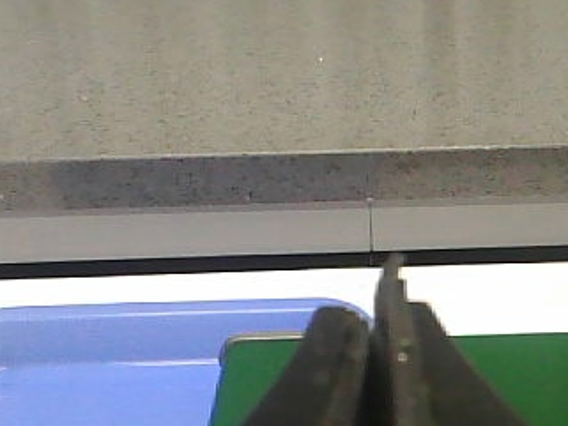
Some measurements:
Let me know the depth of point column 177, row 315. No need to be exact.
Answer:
That's 55 centimetres.
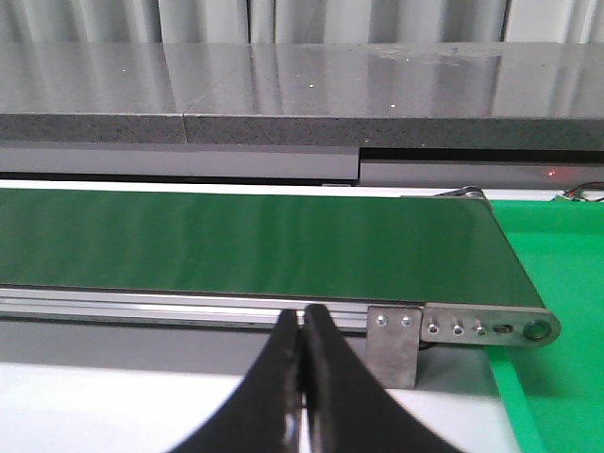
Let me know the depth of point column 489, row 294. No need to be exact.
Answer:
That's 30 centimetres.
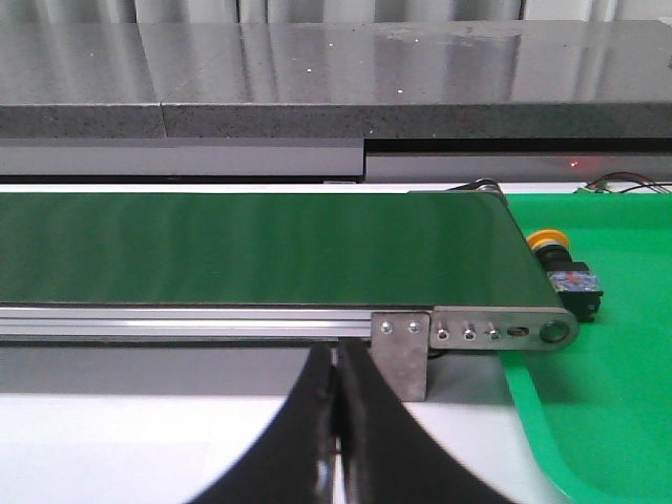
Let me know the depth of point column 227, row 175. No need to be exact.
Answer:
That's 62 centimetres.
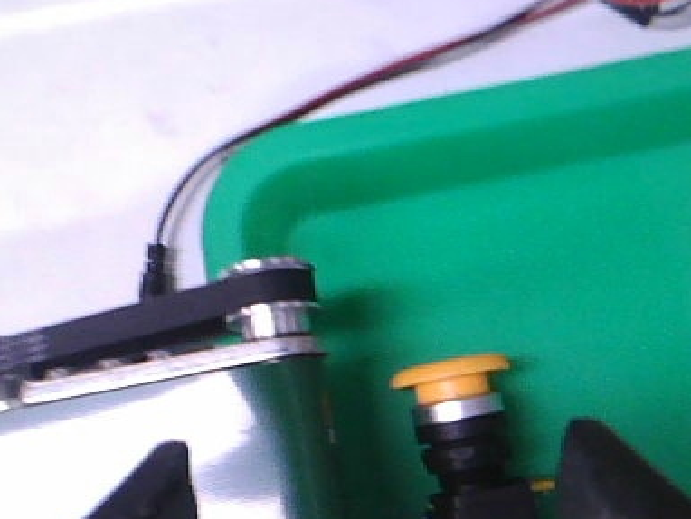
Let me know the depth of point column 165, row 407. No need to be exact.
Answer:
That's 23 centimetres.
